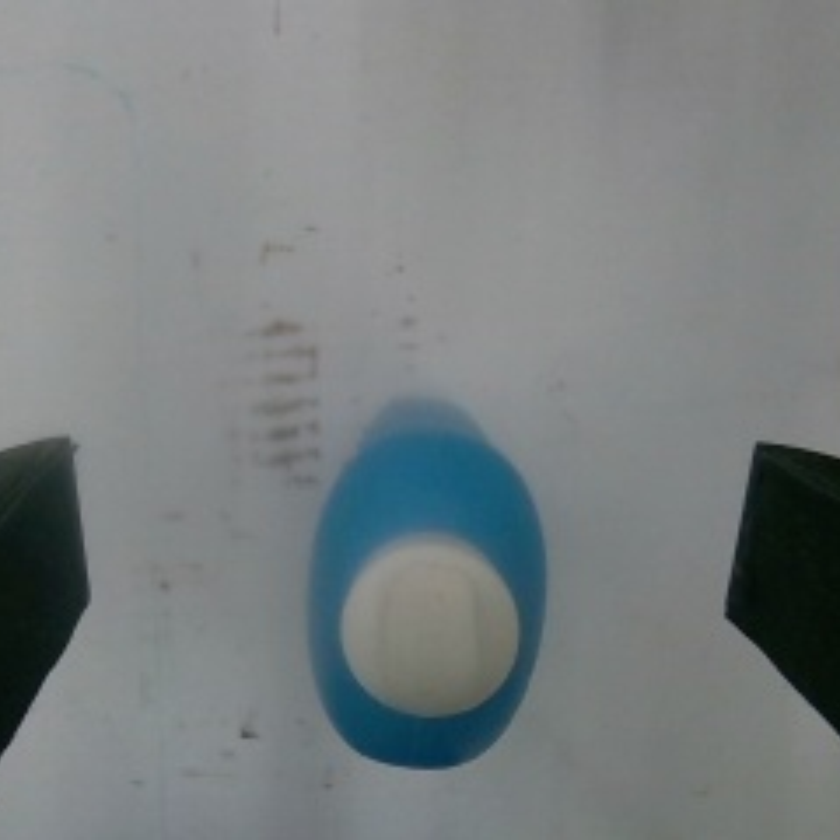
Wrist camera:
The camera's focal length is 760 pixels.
**Question:** Verify: width of the cap at (x=428, y=624) > 2 inches?
(A) No
(B) Yes
**Answer:** (A) No

